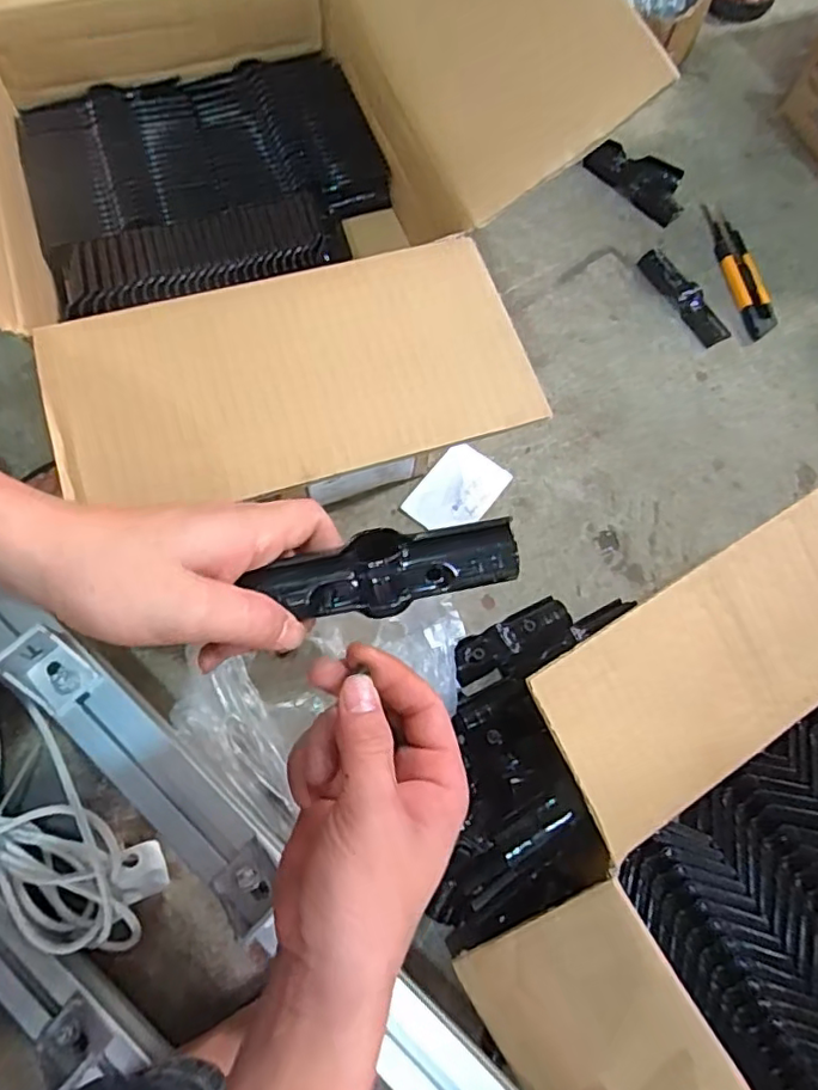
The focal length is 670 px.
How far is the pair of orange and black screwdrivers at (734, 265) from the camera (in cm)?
74.5
